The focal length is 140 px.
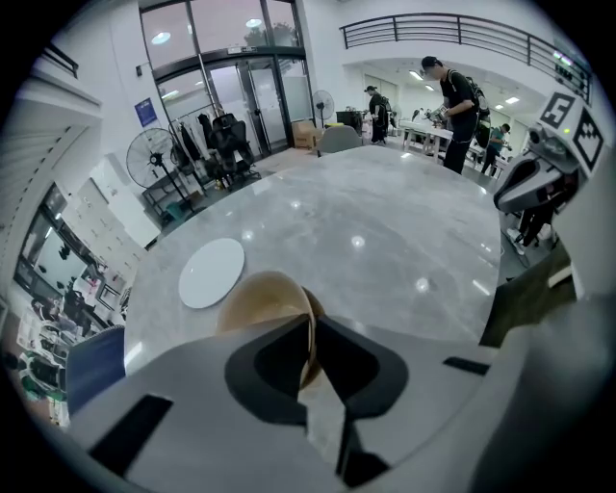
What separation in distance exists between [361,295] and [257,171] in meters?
2.956

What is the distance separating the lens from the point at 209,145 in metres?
2.053

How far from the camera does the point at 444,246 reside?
217mm

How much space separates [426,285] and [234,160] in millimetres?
2376

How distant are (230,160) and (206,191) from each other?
1.300m

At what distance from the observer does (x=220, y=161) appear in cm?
184.3

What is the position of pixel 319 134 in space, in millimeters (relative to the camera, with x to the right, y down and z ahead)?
(190, -2673, 2987)

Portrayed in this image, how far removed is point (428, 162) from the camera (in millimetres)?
478

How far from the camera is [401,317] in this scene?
16.1 cm

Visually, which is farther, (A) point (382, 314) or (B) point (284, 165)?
(B) point (284, 165)

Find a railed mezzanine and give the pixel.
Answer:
[452,27]

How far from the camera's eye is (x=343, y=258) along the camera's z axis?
0.766ft

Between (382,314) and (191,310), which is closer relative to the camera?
(382,314)

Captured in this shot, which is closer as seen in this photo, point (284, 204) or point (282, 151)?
point (284, 204)

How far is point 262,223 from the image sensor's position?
320mm

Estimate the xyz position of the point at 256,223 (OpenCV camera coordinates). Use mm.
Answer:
(-127, -50, 323)

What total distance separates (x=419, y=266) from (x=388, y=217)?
0.405 feet

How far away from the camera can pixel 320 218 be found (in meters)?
0.304
